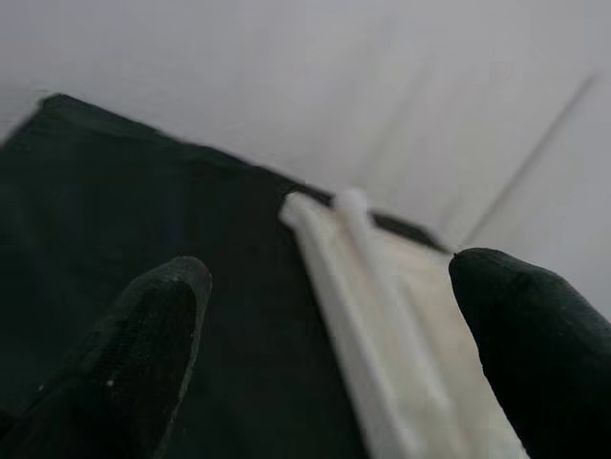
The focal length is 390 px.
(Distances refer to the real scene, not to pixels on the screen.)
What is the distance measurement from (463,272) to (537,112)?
0.902 metres

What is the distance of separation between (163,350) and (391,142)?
0.783m

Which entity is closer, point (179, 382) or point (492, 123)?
point (179, 382)

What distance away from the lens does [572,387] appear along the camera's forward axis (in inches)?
2.44

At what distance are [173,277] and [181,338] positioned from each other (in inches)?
0.49

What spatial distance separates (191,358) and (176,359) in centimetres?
1.2

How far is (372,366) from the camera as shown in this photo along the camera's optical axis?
35.7cm

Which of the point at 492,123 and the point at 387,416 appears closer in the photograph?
the point at 387,416

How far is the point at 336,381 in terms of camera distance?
1.102 feet

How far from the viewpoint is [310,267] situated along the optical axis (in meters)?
0.479

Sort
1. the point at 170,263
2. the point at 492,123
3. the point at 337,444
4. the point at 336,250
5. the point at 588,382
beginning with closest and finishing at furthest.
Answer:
the point at 588,382 < the point at 170,263 < the point at 337,444 < the point at 336,250 < the point at 492,123

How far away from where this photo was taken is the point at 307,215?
1.750ft

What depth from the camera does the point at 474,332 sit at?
0.088 metres

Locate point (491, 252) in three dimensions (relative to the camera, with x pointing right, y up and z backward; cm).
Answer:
(4.4, -0.6, -9.4)

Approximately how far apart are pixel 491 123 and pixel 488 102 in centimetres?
4.5

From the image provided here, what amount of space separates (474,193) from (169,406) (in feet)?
2.974

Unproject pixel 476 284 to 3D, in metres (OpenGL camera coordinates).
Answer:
(0.037, -0.012, -0.086)

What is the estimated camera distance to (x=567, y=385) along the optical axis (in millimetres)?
63

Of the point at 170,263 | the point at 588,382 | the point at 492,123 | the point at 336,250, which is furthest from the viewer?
the point at 492,123

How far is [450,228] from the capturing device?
909mm

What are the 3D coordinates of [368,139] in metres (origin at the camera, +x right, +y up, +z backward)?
(0.120, 0.184, -0.791)

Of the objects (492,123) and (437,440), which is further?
(492,123)

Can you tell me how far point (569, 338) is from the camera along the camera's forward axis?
2.53 inches
